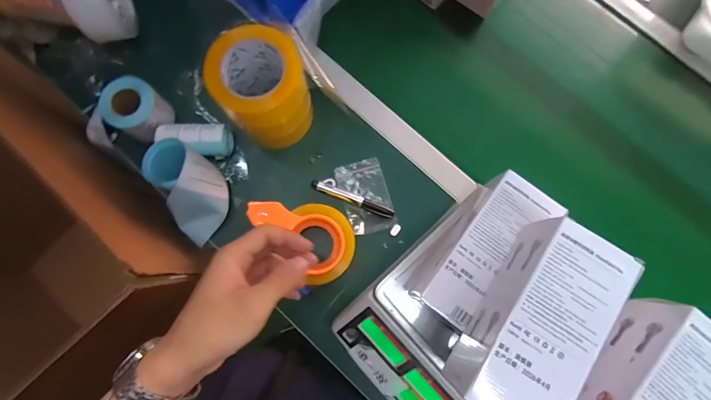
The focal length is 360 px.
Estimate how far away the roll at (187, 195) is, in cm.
51.1
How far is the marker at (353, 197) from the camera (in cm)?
54.5
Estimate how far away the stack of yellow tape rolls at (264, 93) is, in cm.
50.6
